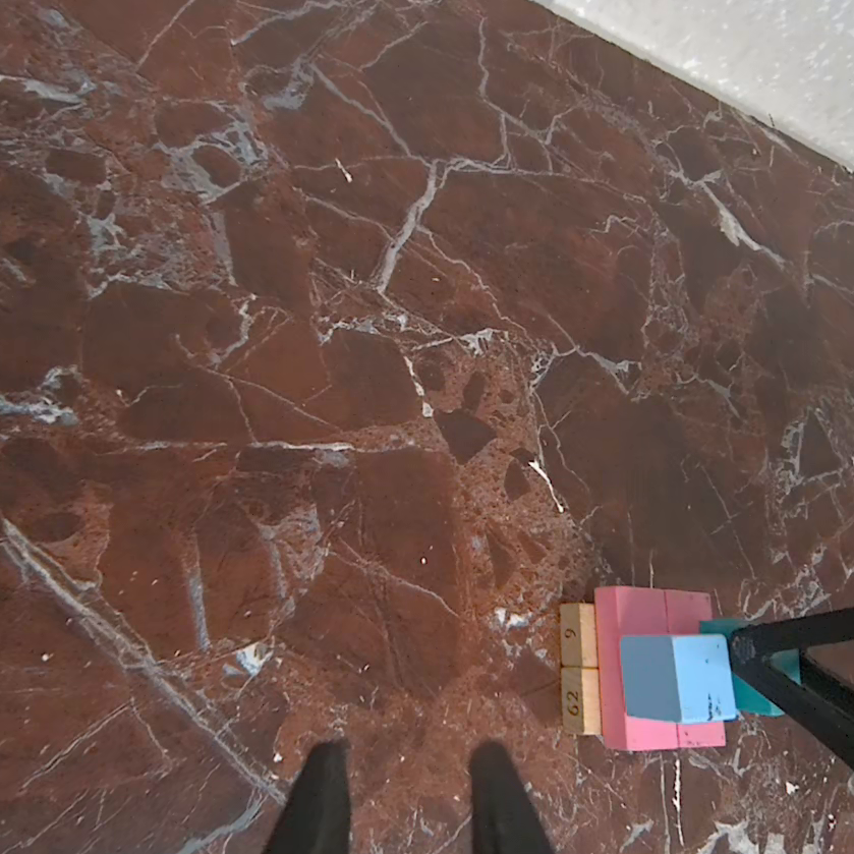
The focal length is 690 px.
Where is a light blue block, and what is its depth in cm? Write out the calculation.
Pixel: (678, 679)
Opposite edges: (622, 680), (731, 678)
Size in pixels = √((731 − 622)² + (680 − 678)²) = 109 px
Physical size ≈ 4.1 cm
Distance = focal length × physical size / size in pixels = 690 × 4.1 / 109 = 26.0 cm
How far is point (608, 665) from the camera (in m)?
0.289
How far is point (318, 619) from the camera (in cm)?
26.0
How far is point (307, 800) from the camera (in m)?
0.081
